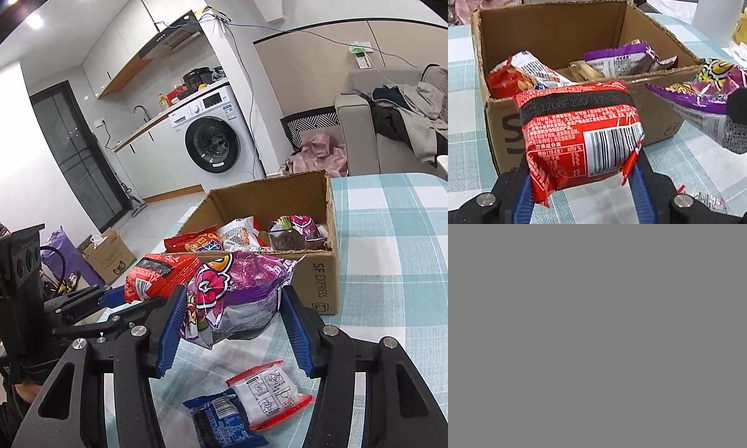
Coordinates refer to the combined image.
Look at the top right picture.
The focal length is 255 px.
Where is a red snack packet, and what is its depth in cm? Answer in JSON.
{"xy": [581, 133], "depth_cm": 10.4}
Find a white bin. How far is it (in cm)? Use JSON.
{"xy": [720, 5], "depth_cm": 65.6}
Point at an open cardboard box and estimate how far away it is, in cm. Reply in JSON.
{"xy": [550, 25], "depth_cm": 30.6}
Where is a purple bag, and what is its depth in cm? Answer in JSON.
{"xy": [707, 92], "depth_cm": 13.1}
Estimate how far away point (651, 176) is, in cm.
9.5
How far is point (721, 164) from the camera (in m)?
0.255
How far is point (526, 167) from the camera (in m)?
0.097
